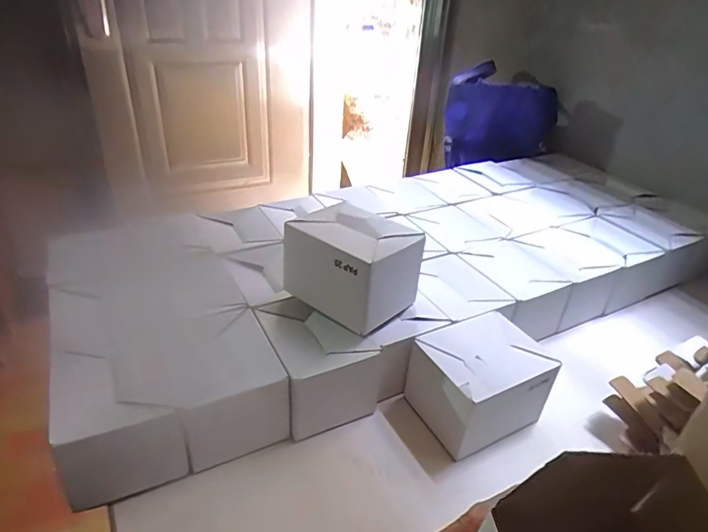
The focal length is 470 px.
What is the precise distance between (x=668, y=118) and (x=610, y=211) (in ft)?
0.690

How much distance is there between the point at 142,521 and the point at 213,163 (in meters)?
1.972

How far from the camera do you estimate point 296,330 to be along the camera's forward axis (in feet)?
1.633

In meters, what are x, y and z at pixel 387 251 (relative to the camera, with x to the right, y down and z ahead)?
(0.032, -0.014, 0.446)

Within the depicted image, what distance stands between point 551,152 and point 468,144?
18.7cm

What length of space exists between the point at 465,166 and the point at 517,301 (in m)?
0.438

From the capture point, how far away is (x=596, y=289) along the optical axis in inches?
24.64

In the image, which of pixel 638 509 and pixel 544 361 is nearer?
pixel 638 509

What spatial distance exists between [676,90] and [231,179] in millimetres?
1883

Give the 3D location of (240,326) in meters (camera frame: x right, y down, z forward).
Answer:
(-0.117, 0.063, 0.489)

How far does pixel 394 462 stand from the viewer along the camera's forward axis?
440 millimetres

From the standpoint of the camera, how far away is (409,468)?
43.7cm

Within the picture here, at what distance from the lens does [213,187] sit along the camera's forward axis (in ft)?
7.551

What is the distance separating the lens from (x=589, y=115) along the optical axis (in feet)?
3.280

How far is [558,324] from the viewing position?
2.056ft

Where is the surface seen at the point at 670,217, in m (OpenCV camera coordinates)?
(0.524, -0.080, 0.783)

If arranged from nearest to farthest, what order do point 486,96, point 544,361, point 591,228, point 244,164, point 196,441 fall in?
point 196,441 < point 544,361 < point 591,228 < point 486,96 < point 244,164

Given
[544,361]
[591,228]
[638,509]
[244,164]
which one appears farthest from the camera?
[244,164]

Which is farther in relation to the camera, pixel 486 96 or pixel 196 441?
pixel 486 96

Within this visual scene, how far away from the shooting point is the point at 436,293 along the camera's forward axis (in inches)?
21.44

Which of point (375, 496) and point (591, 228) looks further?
point (591, 228)

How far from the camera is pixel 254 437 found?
44.2 cm

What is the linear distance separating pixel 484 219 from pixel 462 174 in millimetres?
171
